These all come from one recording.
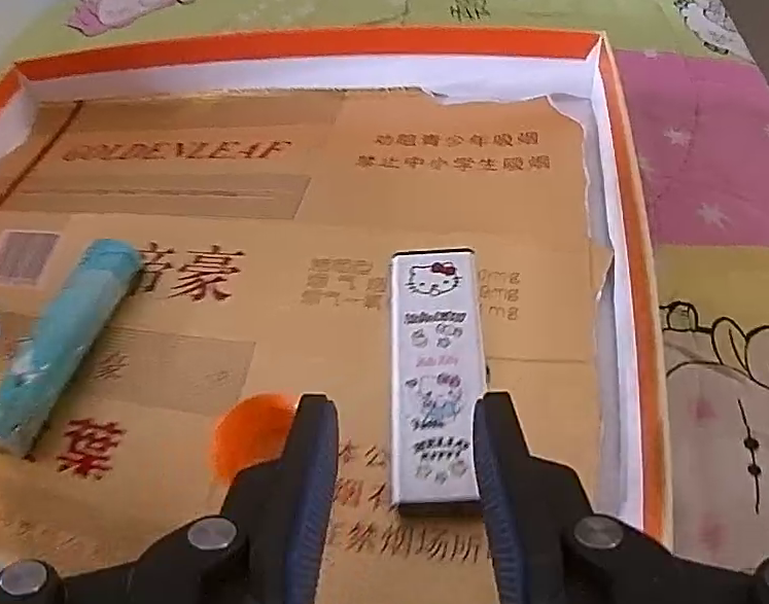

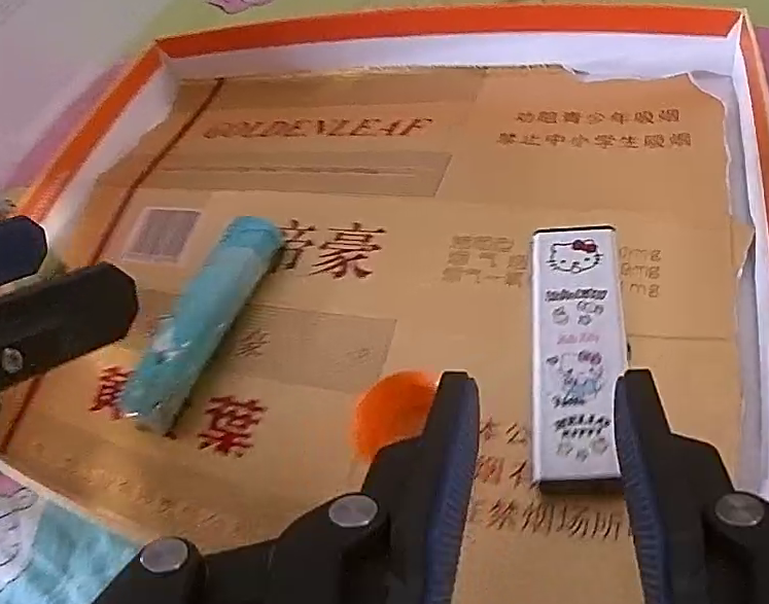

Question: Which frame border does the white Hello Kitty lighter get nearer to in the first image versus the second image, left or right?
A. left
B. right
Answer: A. left

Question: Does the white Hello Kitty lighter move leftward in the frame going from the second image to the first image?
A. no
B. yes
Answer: B. yes

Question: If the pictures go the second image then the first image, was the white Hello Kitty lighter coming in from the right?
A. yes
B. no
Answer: A. yes

